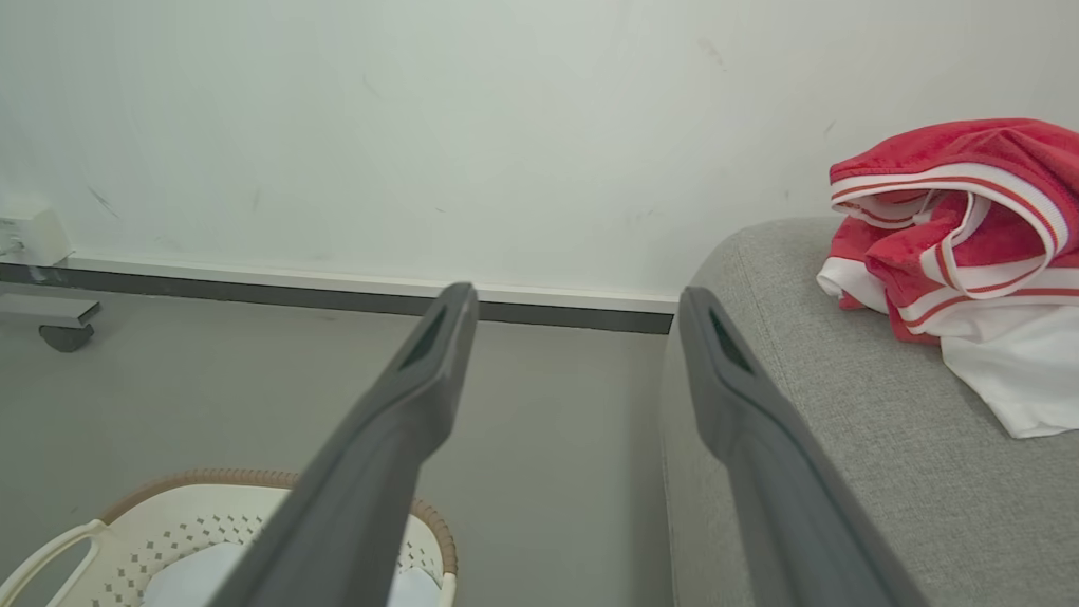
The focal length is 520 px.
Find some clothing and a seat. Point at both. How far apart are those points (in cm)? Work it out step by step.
Clothing: at (1029, 247), depth ~ 24.7 cm
Seat: at (860, 470), depth ~ 24.5 cm
Gap across the image ~ 13.8 cm
Depth gap = 24.7 - 24.5 = 0.2 cm
Distance = sqrt(gap across the image**2 + depth gap**2) = sqrt(13.8**2 + 0.2**2) = 13.8 cm
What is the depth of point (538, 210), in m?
0.734
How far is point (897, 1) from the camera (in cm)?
55.7
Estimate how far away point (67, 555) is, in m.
0.494
